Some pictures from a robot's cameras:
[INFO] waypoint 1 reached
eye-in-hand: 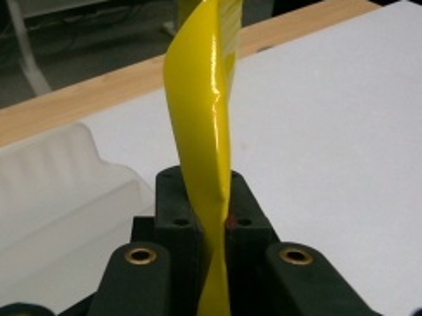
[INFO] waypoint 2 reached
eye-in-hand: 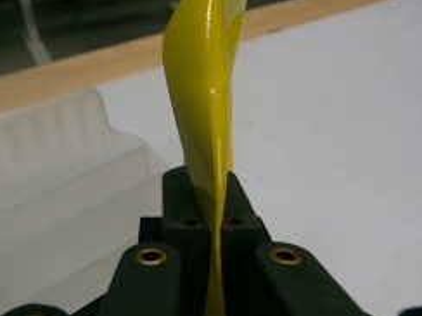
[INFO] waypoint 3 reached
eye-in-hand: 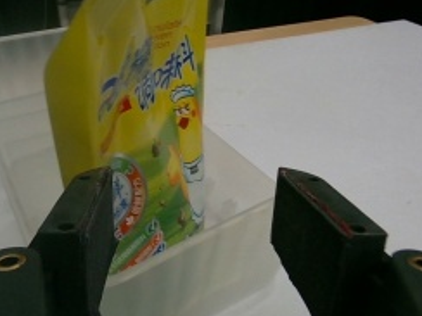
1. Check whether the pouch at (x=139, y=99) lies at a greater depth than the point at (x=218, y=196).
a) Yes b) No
b)
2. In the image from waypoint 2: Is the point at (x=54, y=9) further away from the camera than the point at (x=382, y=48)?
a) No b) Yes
b)
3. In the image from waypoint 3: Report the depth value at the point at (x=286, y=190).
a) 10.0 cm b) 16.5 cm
a)
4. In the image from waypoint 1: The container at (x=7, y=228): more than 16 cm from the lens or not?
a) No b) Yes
b)
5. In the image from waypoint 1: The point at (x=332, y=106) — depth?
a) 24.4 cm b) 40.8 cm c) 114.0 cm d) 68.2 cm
b)
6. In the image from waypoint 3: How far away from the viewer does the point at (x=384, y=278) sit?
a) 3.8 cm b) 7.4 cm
b)
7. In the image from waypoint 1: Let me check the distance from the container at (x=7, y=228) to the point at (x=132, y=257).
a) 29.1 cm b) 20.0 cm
b)
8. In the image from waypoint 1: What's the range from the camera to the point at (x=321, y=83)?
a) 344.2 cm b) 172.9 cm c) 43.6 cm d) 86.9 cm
c)
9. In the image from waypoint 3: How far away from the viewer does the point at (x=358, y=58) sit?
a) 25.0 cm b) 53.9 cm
b)
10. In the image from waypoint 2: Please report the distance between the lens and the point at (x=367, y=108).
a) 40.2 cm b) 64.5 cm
a)
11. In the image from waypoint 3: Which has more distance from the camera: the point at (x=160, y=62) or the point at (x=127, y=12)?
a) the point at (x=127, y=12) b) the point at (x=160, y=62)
b)
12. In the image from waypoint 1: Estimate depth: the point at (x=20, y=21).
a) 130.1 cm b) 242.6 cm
a)
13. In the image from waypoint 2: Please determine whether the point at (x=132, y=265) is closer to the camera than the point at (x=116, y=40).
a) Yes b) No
a)
